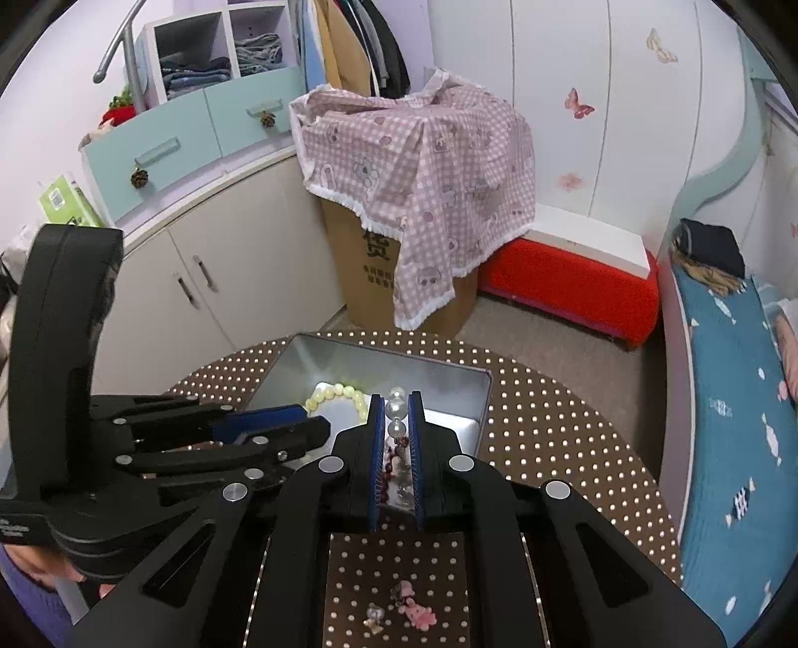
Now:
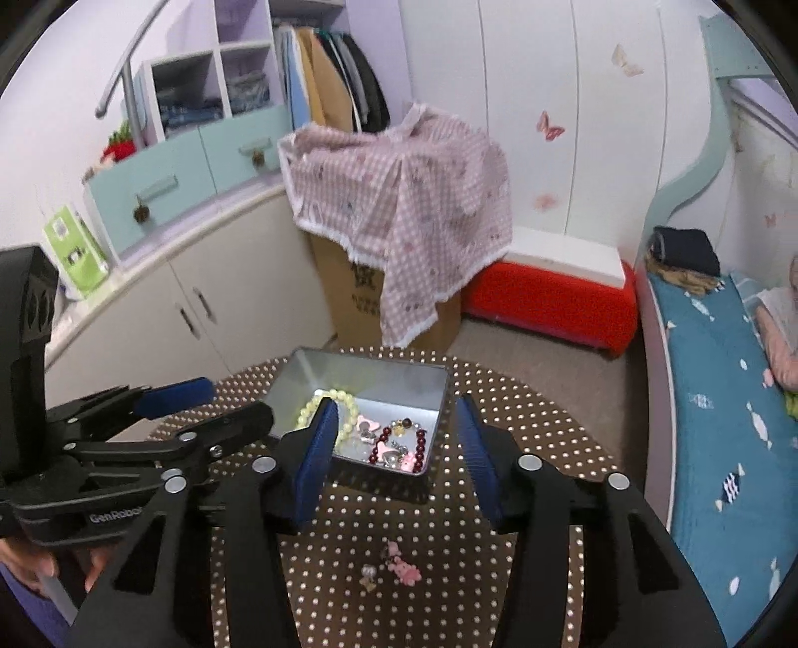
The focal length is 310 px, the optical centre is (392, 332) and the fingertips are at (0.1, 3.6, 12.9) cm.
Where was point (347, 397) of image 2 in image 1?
[356, 394]
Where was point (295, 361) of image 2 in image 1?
[292, 349]
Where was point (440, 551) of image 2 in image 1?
[460, 592]
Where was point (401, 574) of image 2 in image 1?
[413, 618]
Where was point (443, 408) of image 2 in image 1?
[485, 417]
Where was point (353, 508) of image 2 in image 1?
[359, 536]
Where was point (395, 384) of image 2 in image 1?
[414, 382]
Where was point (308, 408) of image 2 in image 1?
[308, 406]
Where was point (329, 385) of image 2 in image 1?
[334, 378]
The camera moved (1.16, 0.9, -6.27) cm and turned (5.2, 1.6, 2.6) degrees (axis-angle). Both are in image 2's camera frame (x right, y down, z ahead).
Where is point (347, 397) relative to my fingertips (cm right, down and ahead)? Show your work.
Same point in image 1: (356, 394)
Lens distortion: small
With the camera's turn undone = (356, 394) rotated by (-5.2, -1.6, -2.6) degrees = (350, 426)
Shift in y = 426 - 397 = 29 px
Pixels from centre = 426 - 332 = 94 px
Depth = (focal length · move down - pixels from centre · move ahead) / shift = (310 · 0.9 - 94 · (-6.27)) / 29 = (279 - (-589.38)) / 29 = 868.38 / 29 = 29.9 cm
Right of the camera = (x - centre x) · depth / focal length = (347 - 392) · 29.9 / 310 = -4.3 cm
Down from the camera = (y - centre y) · depth / focal length = (397 - 332) · 29.9 / 310 = 6.3 cm
From the fingertips = (right, down, depth) - fingertips = (-4.3, 6.3, 29.9) - (0.1, 3.6, 12.9) = (-4.4, 2.7, 17.0) cm
Would the fingertips close on that exact spot? no
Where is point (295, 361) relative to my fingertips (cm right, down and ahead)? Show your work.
Same point in image 1: (292, 349)
Lens distortion: small
With the camera's turn undone = (292, 349) rotated by (-5.2, -1.6, -2.6) degrees = (283, 383)
Shift in y = 383 - 361 = 22 px
Pixels from centre = 383 - 332 = 51 px
Depth = (focal length · move down - pixels from centre · move ahead) / shift = (310 · 0.9 - 51 · (-6.27)) / 22 = (279 - (-319.77)) / 22 = 598.77 / 22 = 27.2 cm
Right of the camera ≈ -8.9 cm
Down from the camera ≈ 2.6 cm
From the fingertips = (right, down, depth) - fingertips = (-8.9, 2.6, 27.2) - (0.1, 3.6, 12.9) = (-9.0, -1.0, 14.3) cm
Would the fingertips close on that exact spot? no
